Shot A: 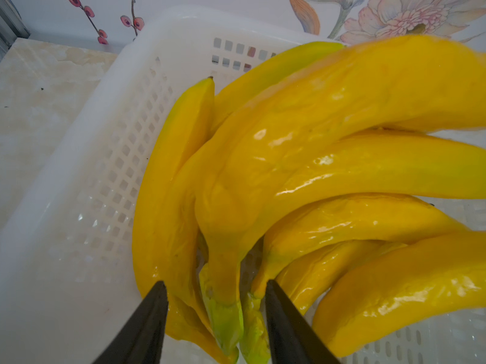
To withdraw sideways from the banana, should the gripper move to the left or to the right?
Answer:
left
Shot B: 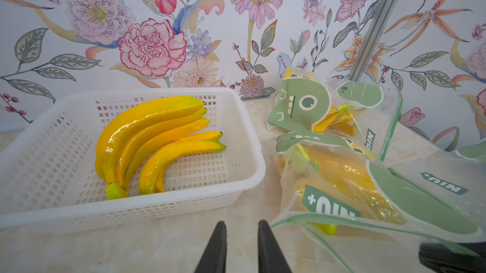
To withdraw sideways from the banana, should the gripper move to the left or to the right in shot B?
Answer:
right
